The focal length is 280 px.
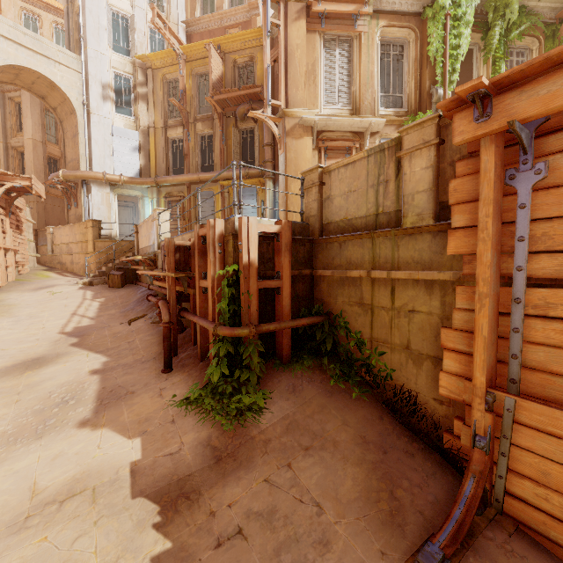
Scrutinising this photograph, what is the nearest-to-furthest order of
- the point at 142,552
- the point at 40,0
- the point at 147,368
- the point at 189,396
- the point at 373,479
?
the point at 142,552 → the point at 373,479 → the point at 189,396 → the point at 147,368 → the point at 40,0

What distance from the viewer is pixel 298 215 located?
10422mm

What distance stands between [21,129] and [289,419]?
104 ft

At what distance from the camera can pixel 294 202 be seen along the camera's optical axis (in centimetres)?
1038

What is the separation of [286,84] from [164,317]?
9.62 m

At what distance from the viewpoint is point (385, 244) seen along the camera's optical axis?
4.61 metres

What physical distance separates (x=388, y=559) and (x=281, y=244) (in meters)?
4.24

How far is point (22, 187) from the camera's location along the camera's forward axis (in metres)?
13.6

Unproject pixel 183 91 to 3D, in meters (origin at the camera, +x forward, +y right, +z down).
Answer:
(18.00, -6.27, -12.18)

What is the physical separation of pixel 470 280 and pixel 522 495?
7.63 ft

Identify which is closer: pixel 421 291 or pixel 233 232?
pixel 421 291

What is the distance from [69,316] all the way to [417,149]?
423 inches

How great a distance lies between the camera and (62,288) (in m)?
12.4

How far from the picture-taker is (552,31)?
1111 centimetres

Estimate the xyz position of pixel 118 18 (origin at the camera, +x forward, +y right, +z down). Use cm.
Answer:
(1842, -1068, -1724)

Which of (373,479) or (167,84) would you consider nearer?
(373,479)

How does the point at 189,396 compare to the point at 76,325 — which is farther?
the point at 76,325

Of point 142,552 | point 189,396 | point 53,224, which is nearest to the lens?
point 142,552

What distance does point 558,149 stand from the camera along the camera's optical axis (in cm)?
281

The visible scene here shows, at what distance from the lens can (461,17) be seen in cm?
1036

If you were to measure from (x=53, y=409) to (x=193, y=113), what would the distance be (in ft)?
63.6

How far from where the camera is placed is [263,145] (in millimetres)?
16203

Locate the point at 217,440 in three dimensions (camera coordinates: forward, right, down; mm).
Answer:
(3990, -904, 2251)
